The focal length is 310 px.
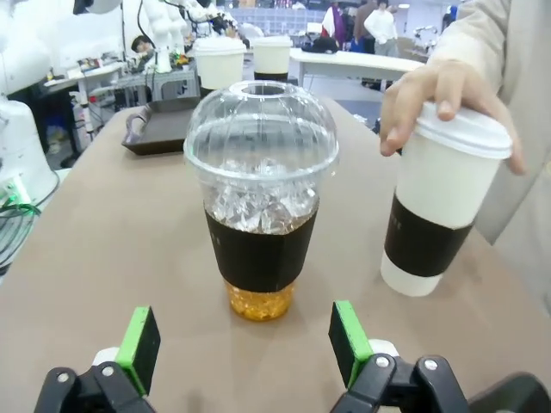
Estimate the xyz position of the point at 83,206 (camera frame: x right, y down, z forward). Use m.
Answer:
(-0.271, -0.010, 0.381)

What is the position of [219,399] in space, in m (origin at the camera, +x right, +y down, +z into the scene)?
(-0.040, 0.130, 0.188)

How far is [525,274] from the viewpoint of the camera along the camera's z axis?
307mm

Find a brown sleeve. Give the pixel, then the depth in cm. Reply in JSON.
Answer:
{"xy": [425, 239], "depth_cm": 22.6}

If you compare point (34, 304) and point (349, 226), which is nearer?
point (34, 304)

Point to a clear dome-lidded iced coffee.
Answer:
(260, 198)

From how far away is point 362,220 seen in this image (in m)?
0.363

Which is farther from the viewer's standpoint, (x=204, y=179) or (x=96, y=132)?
(x=96, y=132)

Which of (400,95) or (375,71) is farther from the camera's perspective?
(375,71)

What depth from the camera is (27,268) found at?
0.905ft

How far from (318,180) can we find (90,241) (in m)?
0.294

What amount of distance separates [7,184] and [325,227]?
74.6 centimetres

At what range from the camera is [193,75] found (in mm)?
2034

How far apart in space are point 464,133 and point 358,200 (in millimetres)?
232

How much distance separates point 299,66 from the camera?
1722mm

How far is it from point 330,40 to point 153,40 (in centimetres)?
134.7

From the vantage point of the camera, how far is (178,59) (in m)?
2.188

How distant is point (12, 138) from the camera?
1.701ft

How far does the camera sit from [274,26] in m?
5.368
